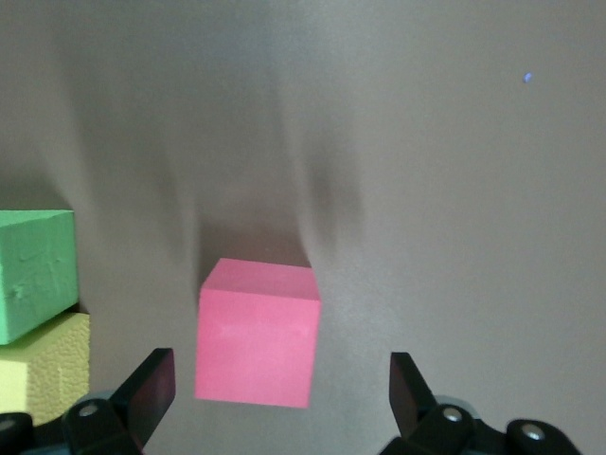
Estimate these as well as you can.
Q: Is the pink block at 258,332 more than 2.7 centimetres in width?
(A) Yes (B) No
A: (A) Yes
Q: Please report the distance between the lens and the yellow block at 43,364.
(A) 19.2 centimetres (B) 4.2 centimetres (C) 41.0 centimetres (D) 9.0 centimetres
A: (A) 19.2 centimetres
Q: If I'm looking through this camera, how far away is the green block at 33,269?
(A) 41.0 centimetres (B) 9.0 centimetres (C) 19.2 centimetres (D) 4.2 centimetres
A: (C) 19.2 centimetres
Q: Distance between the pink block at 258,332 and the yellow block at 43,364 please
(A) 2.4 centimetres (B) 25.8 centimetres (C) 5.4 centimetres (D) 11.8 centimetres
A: (D) 11.8 centimetres
